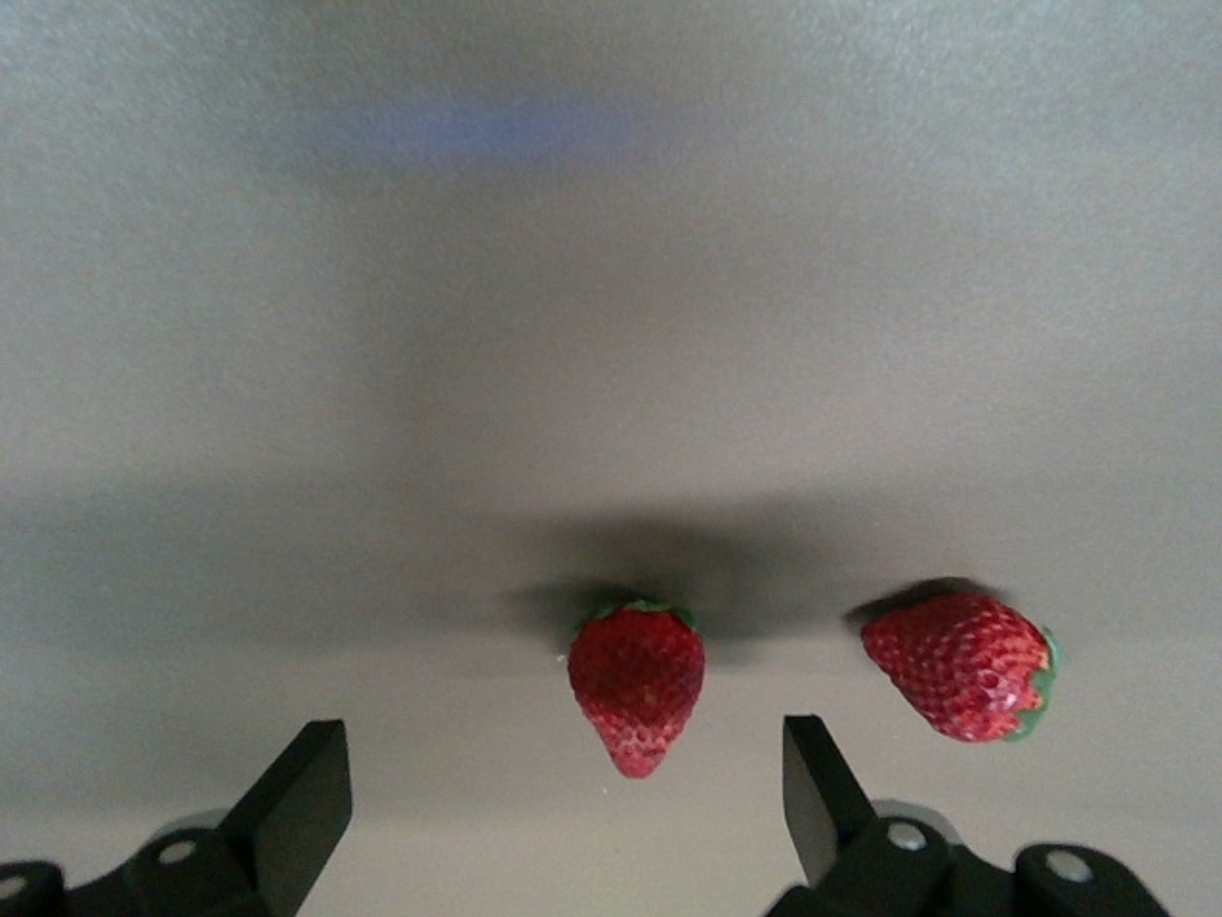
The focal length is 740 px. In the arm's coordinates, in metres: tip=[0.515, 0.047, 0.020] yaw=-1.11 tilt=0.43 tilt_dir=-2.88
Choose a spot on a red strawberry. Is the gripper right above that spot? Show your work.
Red strawberry: at (638, 654)
Where the gripper would land: (580, 646)
Gap right in the picture: about 0.016 m
Gap up in the picture: about 0.018 m
Picture right, in the arm's axes = (cos(yaw), sin(yaw)) = (cos(-1.11), sin(-1.11)) = (0.445, -0.896)
Picture up, in the arm's axes = (-sin(yaw), cos(yaw)) = (0.896, 0.445)
Move = gap right * picture right + gap up * picture up = 0.016 * (0.445, -0.896) + 0.018 * (0.896, 0.445) = (0.023, -0.006) m
New position = tip + move = (0.515, 0.047) + (0.023, -0.006) = (0.538, 0.041) m
Length of the move = sqrt(0.023^2 + (-0.006)^2) = 0.024 m
Lined up (within 0.02 m)? 0.024 >= 0.02, so no
